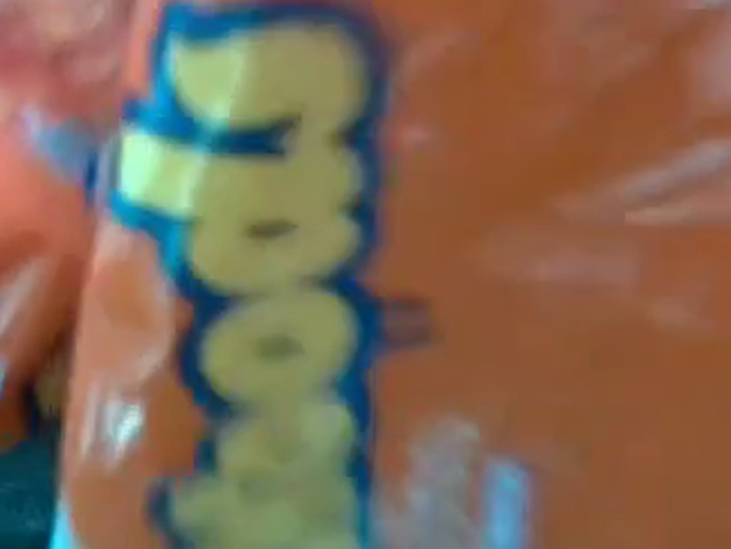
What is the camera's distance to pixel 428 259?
0.201ft

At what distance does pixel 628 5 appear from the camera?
0.06 metres

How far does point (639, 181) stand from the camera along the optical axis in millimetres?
62

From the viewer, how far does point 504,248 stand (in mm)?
61

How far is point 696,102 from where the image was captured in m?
0.06

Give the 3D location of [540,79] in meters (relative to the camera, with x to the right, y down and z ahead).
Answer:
(0.014, -0.016, 0.060)

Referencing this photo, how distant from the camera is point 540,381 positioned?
0.06 meters

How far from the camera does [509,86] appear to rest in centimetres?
6.0

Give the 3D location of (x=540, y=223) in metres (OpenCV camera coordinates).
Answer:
(0.014, -0.004, 0.062)

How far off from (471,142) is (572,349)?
1.9cm

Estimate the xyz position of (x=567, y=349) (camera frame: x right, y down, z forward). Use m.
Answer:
(0.016, 0.006, 0.061)

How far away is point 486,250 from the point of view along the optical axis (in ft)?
0.20

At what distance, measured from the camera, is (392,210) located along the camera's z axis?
2.39 inches
